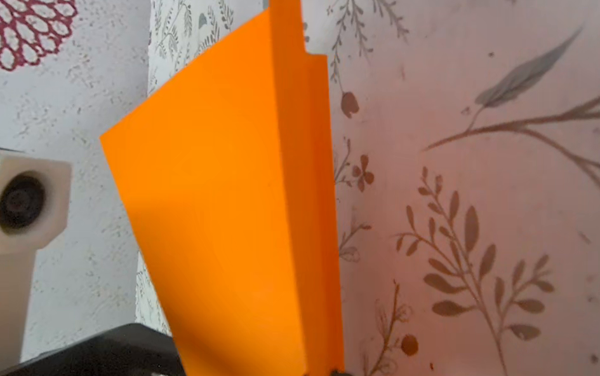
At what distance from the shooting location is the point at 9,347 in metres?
0.17

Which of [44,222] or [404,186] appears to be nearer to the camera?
[404,186]

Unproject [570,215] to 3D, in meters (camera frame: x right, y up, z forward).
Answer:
(0.060, -0.005, 0.090)

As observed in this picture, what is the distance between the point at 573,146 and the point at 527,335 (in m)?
0.04

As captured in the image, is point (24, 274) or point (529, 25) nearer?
point (529, 25)

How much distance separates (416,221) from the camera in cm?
13.2

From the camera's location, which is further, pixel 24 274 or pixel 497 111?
pixel 24 274

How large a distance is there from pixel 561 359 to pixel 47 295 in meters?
0.63

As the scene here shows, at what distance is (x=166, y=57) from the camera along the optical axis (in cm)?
43.3

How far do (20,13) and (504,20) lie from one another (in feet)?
1.92

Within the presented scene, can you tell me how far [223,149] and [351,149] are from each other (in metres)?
0.07

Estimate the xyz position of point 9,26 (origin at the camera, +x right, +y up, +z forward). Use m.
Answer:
(-0.339, 0.180, 0.515)

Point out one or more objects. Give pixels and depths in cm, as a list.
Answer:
- wing (224, 206): 10.7 cm

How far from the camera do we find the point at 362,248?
0.16m

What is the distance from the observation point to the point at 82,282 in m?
0.60

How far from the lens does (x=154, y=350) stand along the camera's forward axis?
0.18 metres

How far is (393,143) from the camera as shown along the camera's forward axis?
0.459 feet

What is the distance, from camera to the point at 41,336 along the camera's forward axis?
0.59 meters
